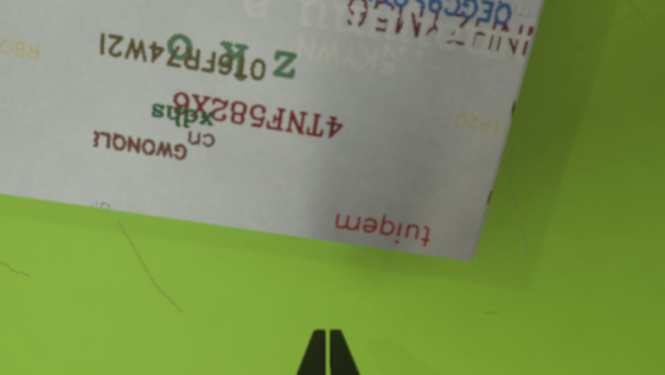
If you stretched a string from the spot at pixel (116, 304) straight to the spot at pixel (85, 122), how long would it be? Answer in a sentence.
Taking depth into account, the spot at pixel (116, 304) and the spot at pixel (85, 122) are 6.9 cm apart.
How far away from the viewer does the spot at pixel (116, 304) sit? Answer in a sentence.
Looking through the camera, the spot at pixel (116, 304) is about 15.7 cm away.
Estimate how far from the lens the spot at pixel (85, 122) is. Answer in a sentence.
The camera's distance to the spot at pixel (85, 122) comes out to 10.8 cm.
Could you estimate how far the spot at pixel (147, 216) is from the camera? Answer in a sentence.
The spot at pixel (147, 216) is at a depth of 15.0 cm.
